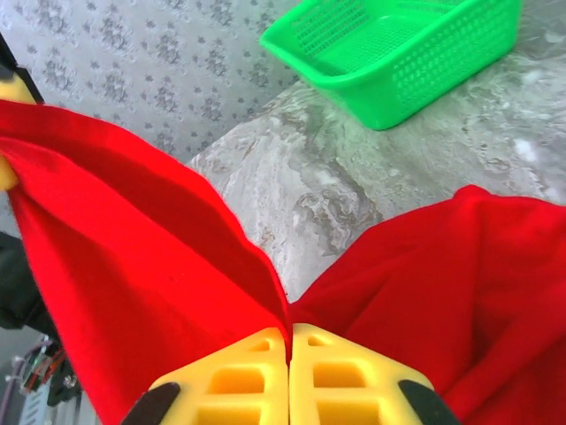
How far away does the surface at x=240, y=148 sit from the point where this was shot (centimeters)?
57.2 cm
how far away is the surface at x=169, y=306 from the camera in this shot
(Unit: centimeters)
11.0 cm
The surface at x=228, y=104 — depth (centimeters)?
68.7 cm
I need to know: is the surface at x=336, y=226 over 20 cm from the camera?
Yes
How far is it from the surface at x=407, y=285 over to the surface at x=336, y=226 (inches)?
5.7 in
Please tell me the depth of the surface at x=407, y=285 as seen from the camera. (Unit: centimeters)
21.0 cm
